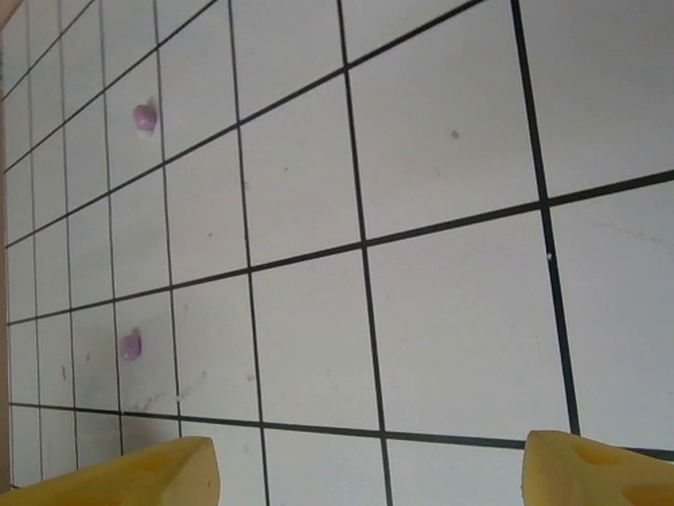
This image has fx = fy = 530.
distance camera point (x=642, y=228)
About 19.3 cm.
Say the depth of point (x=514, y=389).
About 22.4 cm.
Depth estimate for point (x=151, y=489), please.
About 7.0 cm.
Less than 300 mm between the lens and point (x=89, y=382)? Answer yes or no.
No.
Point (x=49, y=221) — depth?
About 60.5 cm.
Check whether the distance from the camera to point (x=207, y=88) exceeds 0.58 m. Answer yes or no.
No.
